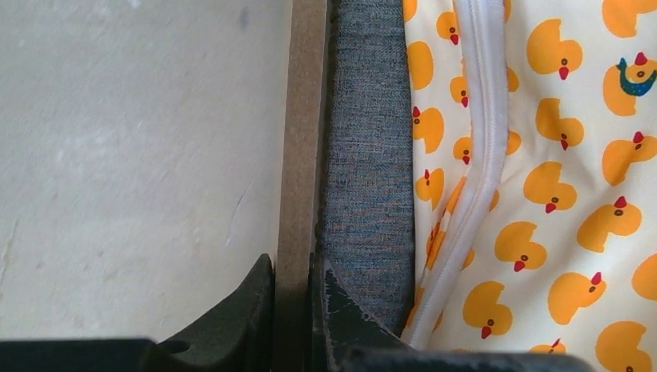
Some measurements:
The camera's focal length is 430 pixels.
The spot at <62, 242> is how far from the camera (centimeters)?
21.0 centimeters

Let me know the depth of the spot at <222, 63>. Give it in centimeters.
21.3 centimeters

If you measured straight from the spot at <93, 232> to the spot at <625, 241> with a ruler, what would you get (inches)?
9.1 inches

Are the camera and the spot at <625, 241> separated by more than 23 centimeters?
no

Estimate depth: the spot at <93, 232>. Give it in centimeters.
21.2 centimeters

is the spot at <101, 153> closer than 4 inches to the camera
no

